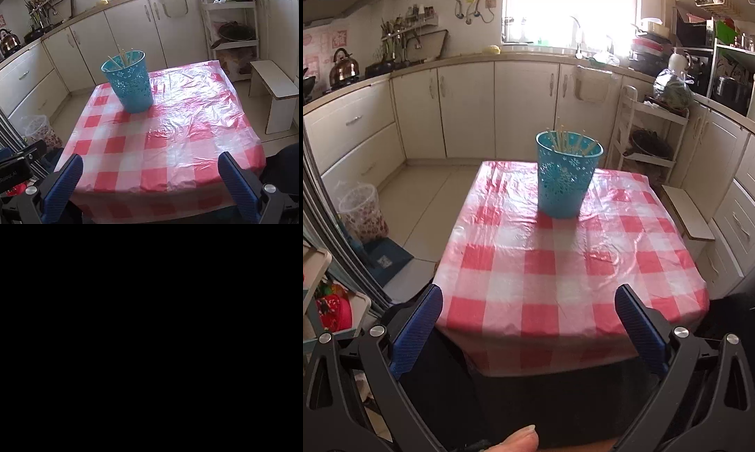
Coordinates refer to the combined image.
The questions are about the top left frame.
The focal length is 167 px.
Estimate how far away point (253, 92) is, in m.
0.941
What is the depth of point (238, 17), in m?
1.015
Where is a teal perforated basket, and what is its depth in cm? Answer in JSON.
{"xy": [129, 85], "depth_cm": 44.7}
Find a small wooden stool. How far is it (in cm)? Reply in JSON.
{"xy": [275, 92], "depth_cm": 62.8}
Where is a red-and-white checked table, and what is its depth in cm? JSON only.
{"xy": [159, 138], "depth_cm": 40.9}
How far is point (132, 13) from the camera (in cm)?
115.6
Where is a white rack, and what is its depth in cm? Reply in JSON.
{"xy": [237, 45], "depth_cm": 96.9}
